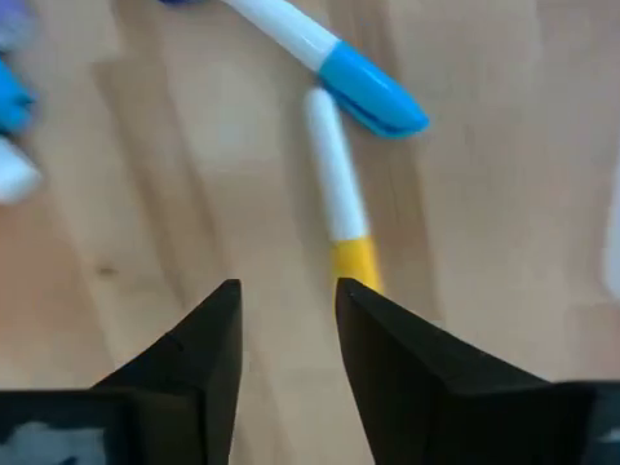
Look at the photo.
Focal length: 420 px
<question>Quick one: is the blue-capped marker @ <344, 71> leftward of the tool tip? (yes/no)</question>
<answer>No</answer>
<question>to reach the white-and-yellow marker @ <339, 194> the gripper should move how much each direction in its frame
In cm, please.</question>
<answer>right by 1.8, up by 1.6, forward by 4.5</answer>
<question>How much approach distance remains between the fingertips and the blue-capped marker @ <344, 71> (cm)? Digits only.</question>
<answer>4.5</answer>
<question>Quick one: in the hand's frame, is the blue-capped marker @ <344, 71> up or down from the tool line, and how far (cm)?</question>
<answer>up by 5.6</answer>
